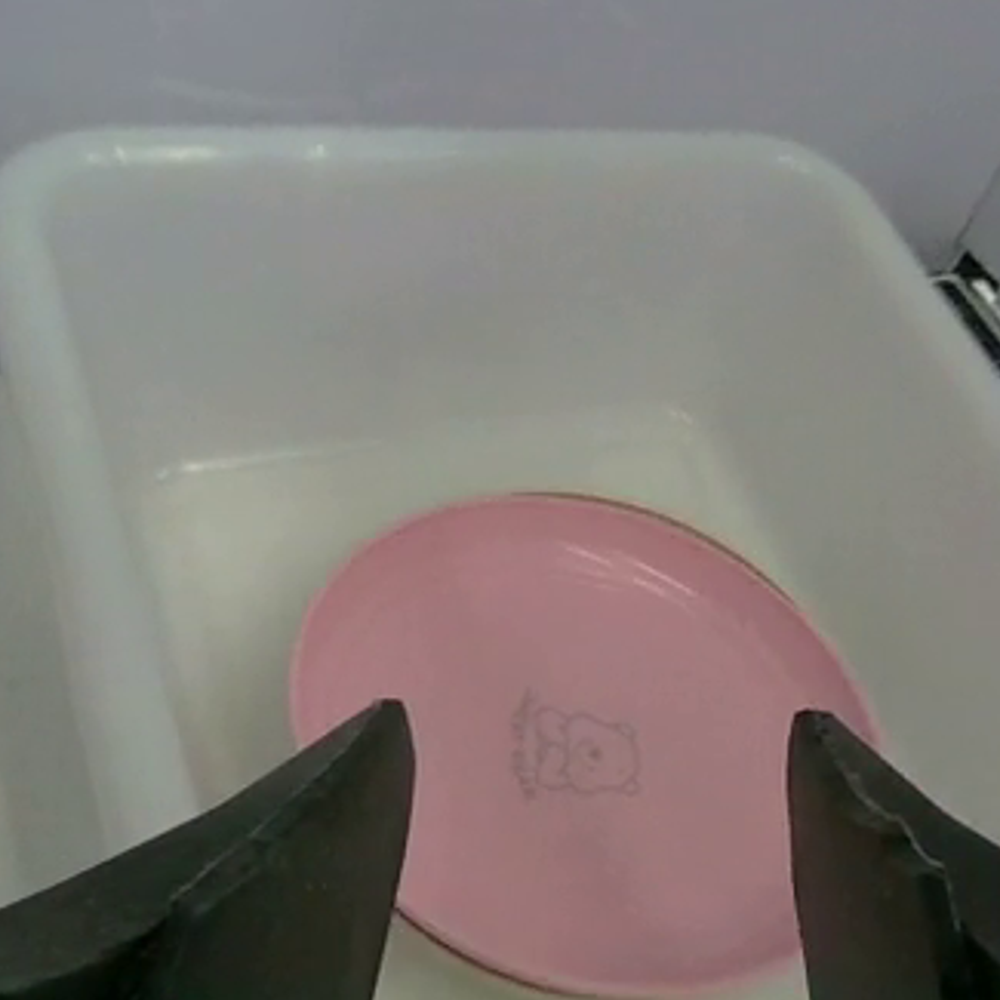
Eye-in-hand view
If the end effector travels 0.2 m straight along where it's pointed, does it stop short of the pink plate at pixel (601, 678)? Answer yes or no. No
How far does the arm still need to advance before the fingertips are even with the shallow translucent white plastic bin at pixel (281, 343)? About 26.2 cm
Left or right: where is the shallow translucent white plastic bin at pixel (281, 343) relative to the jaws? Left
